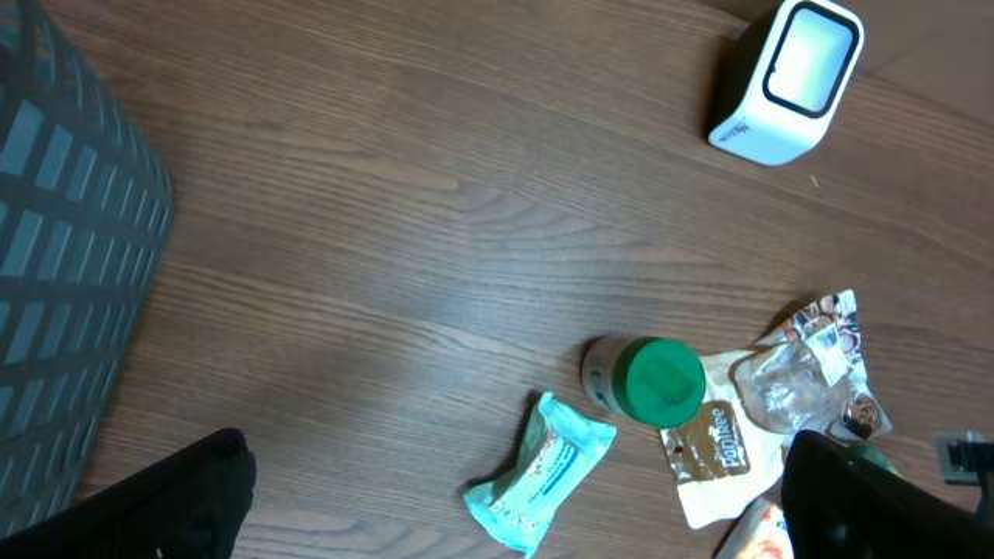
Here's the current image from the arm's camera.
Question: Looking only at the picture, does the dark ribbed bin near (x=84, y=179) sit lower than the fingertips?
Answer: No

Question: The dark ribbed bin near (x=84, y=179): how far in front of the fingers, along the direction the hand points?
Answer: 16.4 centimeters

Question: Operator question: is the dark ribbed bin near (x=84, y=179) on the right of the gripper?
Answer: No

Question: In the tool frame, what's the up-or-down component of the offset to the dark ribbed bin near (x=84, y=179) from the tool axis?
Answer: 1.1 centimeters up

